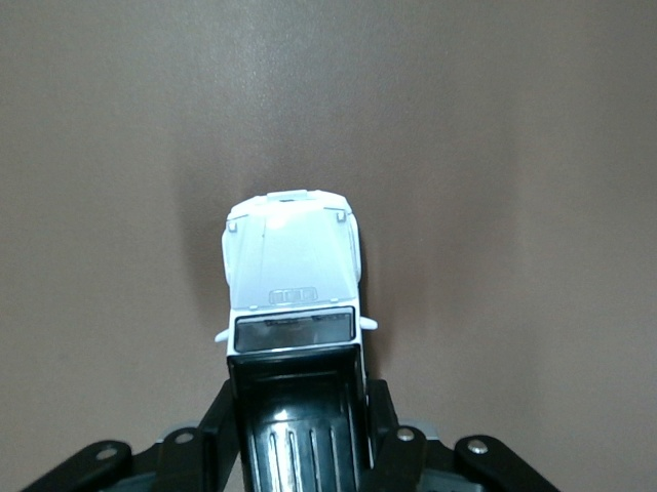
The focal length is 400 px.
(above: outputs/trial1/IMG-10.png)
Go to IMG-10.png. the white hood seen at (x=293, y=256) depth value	5.7 inches
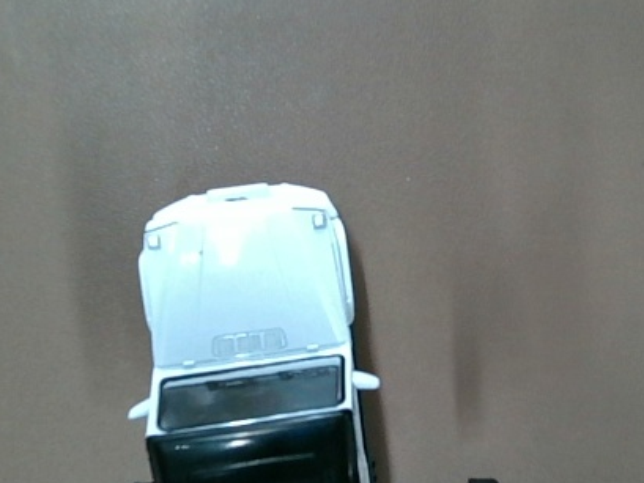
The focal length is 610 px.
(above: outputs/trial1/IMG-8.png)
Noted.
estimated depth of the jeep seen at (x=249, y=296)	5.7 inches
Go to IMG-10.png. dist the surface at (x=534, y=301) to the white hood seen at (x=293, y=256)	4.3 inches
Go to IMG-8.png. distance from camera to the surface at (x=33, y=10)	6.8 inches
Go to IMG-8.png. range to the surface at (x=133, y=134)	6.8 inches
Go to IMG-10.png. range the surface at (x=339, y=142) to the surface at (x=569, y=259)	4.5 inches
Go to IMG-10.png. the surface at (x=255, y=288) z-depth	5.6 inches
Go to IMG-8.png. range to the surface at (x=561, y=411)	6.9 inches
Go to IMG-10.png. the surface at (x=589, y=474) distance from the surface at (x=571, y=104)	6.7 inches
